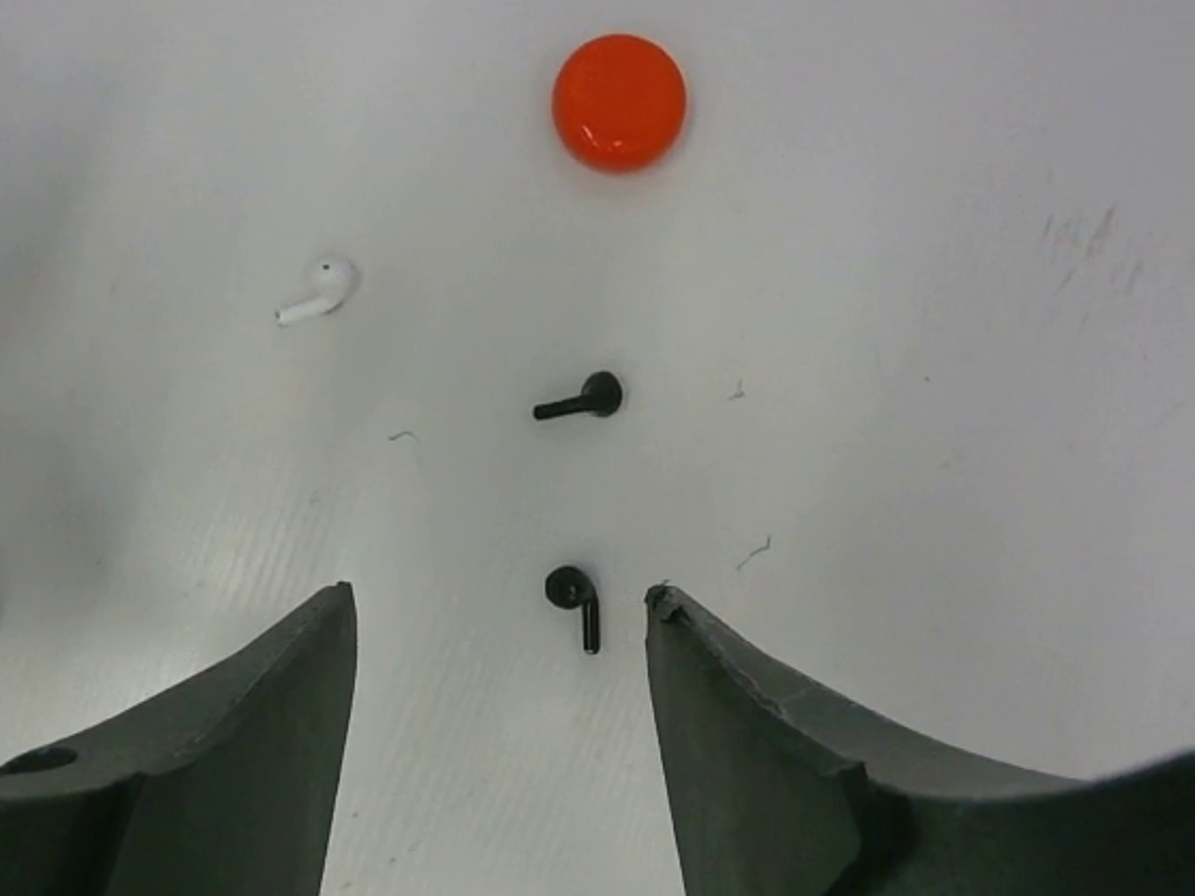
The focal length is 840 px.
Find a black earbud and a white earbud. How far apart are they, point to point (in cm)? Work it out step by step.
Black earbud: at (569, 589), depth ≈ 29.5 cm
White earbud: at (332, 274), depth ≈ 30.9 cm
Offset in the image plane ≈ 14.4 cm
Depth offset = 30.9 − 29.5 = 1.4 cm
Distance = √(offset in the image plane² + depth offset²) = √(14.4² + 1.4²) = 14.5 cm
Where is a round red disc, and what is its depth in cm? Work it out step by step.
Pixel: (618, 88)
Edges: (619, 35), (619, 172)
Span in pixels = 172 − 35 = 137 px
Real span ≈ 4.9 cm
Distance = focal length × real span / span in pixels = 840 × 4.9 / 137 = 30.0 cm
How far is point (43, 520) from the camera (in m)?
0.302
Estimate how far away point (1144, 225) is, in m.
0.313
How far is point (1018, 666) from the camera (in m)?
0.300
